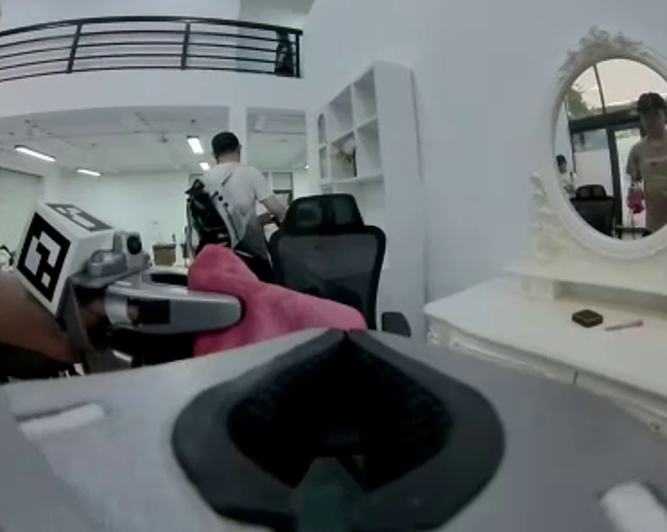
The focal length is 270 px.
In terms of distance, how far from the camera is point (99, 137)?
325.4cm

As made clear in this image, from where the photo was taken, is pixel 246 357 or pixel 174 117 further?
pixel 174 117

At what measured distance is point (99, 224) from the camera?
0.200 metres

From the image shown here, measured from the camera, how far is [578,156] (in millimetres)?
679

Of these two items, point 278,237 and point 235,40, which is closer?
point 278,237

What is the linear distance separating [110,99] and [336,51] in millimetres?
2740

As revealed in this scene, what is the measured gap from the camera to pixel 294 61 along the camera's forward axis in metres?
3.039

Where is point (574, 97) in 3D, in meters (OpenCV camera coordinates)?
(0.845, -0.529, 0.608)

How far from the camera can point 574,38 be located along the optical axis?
19.55 inches

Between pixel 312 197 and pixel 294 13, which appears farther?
pixel 294 13

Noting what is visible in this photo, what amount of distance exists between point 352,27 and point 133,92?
2.674 m

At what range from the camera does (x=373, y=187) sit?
59.72 inches

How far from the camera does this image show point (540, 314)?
709mm

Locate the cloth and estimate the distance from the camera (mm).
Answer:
(264, 296), 221 mm

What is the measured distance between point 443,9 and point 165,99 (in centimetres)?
313.3

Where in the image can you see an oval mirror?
[637,158]

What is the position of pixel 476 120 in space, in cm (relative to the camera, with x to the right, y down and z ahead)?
(65.4, -63.1, 100.5)

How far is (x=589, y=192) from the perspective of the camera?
68.0cm

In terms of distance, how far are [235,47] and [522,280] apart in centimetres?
395.9
